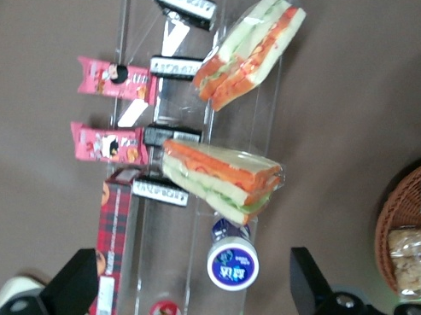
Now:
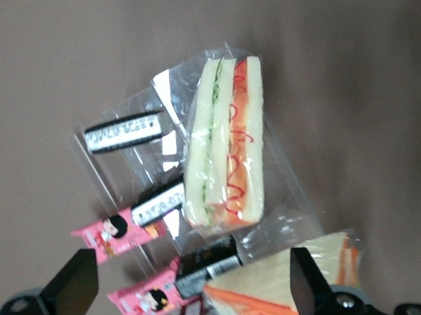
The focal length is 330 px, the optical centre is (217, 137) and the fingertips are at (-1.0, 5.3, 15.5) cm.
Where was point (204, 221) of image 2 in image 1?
[227, 62]
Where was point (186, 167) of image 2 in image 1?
[230, 32]
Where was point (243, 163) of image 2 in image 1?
[266, 52]
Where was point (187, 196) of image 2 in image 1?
[224, 43]
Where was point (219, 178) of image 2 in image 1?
[248, 48]
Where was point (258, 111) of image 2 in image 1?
[288, 37]
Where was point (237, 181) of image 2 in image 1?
[257, 58]
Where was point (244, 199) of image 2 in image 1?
[256, 68]
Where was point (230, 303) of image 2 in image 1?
[181, 155]
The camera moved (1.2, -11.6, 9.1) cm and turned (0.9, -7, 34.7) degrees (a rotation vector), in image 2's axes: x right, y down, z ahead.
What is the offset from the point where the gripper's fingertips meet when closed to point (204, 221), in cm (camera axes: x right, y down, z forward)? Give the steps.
Match in image 1: (227, 62)
Lens distortion: small
Without the rotation = (227, 62) rotated by (-0.9, 7, -34.7) degrees = (222, 63)
Shift in y = 63 - 221 = -158 px
Pixels from centre = 63 - 137 = -74 px
Depth = (focal length * move down - pixels from centre * move ahead) / shift = (330 * (-11.6) - (-74) * 9.1) / (-158) = (-3828 - (-673.4)) / (-158) = -3154.6 / (-158) = 20.0 cm
Right of the camera = (x - centre x) * depth / focal length = (204 - 217) * 20.0 / 330 = -0.8 cm
Down from the camera = (y - centre y) * depth / focal length = (221 - 137) * 20.0 / 330 = 5.1 cm
From the fingertips = (right, down, depth) - fingertips = (-0.8, 5.1, 20.0) - (-1.0, 5.3, 15.5) = (0.2, -0.2, 4.5) cm
Between the fingers? no
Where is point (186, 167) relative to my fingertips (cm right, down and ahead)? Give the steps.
Match in image 1: (230, 32)
Lens distortion: small
Without the rotation = (230, 32) rotated by (-0.9, 7, -34.7) degrees = (207, 37)
Shift in y = 37 - 167 = -130 px
Pixels from centre = 37 - 137 = -100 px
Depth = (focal length * move down - pixels from centre * move ahead) / shift = (330 * (-11.6) - (-100) * 9.1) / (-130) = (-3828 - (-910)) / (-130) = -2918 / (-130) = 22.4 cm
Right of the camera = (x - centre x) * depth / focal length = (186 - 217) * 22.4 / 330 = -2.1 cm
Down from the camera = (y - centre y) * depth / focal length = (167 - 137) * 22.4 / 330 = 2.0 cm
From the fingertips = (right, down, depth) - fingertips = (-2.1, 2.0, 22.4) - (-1.0, 5.3, 15.5) = (-1.1, -3.3, 6.9) cm
Between the fingers? no
